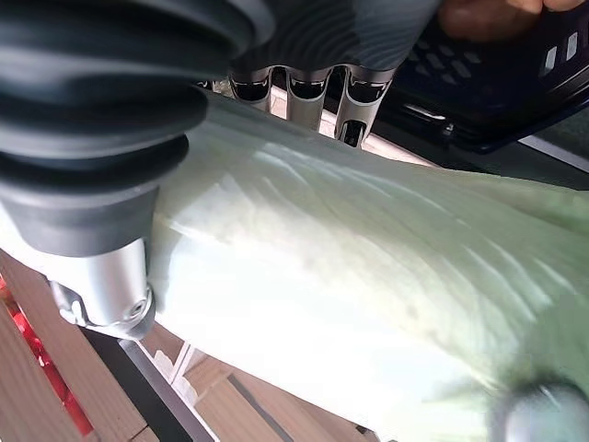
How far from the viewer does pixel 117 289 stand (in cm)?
7.4

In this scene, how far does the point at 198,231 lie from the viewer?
8.5 cm

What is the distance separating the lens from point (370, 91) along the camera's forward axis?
0.113 metres

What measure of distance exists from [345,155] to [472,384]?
0.078 metres

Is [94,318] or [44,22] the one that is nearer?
[44,22]

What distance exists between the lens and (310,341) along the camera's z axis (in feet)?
0.294

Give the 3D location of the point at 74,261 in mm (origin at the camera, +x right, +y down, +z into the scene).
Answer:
(-45, 6, 64)

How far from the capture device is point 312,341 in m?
0.089

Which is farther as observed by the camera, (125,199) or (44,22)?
(125,199)

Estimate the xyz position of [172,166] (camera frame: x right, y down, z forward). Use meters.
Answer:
(-0.023, -0.015, 0.063)

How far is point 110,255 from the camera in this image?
0.217ft

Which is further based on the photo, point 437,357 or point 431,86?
point 431,86

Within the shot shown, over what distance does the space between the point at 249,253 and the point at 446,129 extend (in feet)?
0.970

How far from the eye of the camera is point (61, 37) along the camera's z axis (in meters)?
0.037

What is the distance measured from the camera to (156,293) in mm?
97

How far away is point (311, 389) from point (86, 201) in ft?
0.281

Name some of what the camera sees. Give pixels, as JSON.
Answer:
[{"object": "cabbage", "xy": [368, 276]}]
